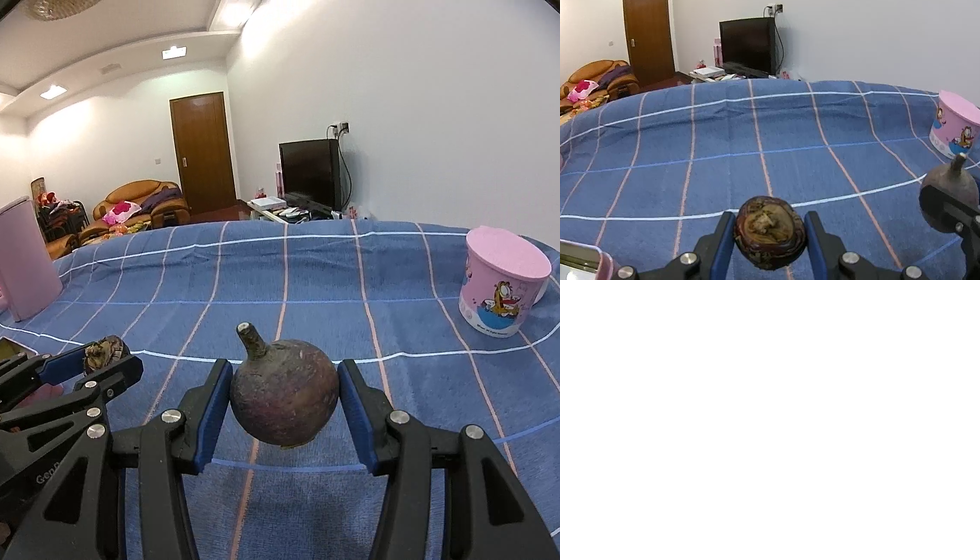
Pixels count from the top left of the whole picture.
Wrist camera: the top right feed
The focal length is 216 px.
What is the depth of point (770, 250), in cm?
9.8
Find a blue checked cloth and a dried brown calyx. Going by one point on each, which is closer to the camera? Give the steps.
Blue checked cloth: pixel (740, 148), depth ≈ 27.6 cm
Dried brown calyx: pixel (770, 236), depth ≈ 10.1 cm
Depths: 10.1 < 27.6
Closer: dried brown calyx
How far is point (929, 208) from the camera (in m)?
0.103
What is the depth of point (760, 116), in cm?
29.8
